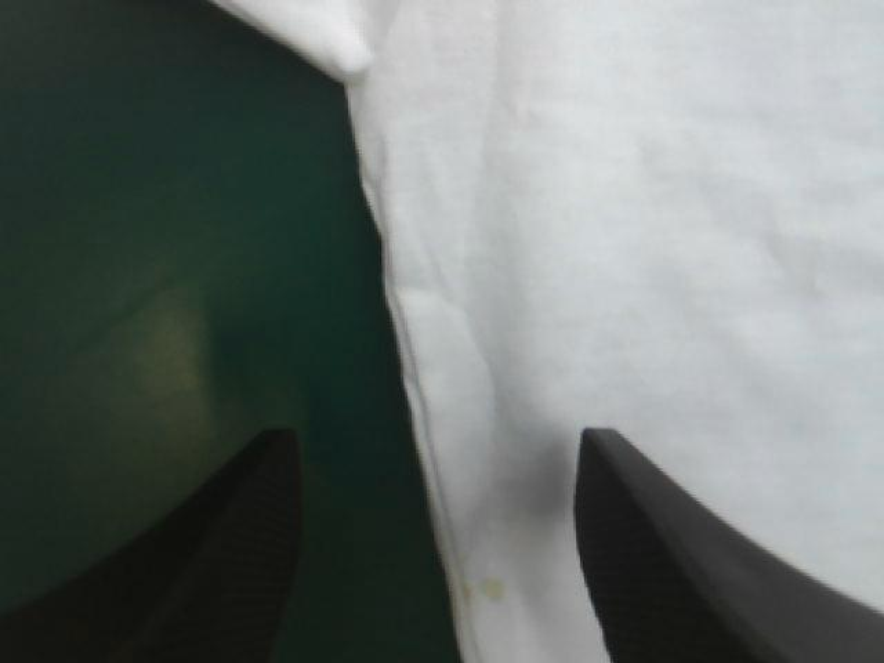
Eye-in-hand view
For alignment with the T-shirt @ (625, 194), how much vertical motion in the tool frame does the gripper need? Answer in a sentence.
Offset is 44 mm up.
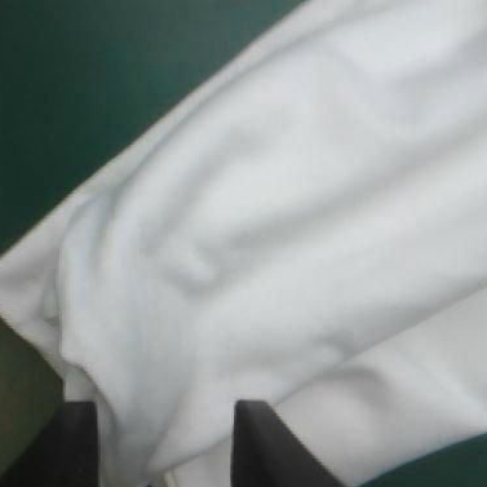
For alignment with the cloth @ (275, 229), how much vertical motion in the tool frame does the gripper need? Answer in a sentence.
Offset is 21 mm up.
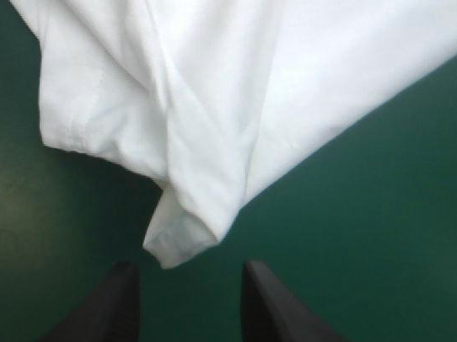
For alignment with the cloth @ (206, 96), how much vertical motion in the tool frame does the gripper need? Answer in a sentence.
Offset is 49 mm up.
